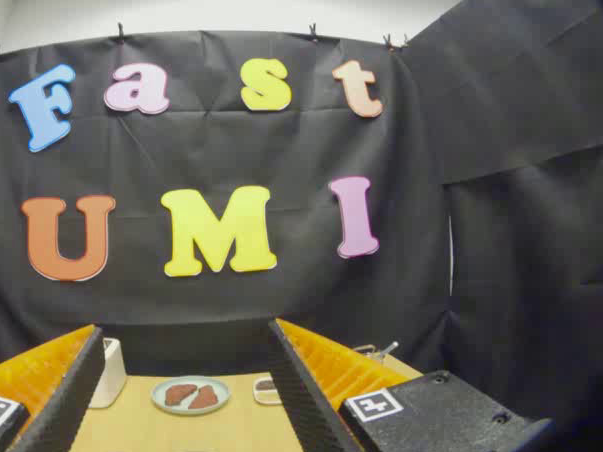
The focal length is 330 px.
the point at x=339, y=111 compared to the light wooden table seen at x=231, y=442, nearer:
The light wooden table seen at x=231, y=442.
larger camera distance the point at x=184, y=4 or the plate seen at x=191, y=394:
The point at x=184, y=4.
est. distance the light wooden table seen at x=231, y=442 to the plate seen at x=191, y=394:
227 millimeters.
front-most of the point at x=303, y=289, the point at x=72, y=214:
The point at x=72, y=214.
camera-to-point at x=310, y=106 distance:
1168 millimeters.
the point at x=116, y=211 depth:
868 millimeters.
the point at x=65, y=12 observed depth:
963 millimeters.
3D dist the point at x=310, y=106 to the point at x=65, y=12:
1337 millimeters.
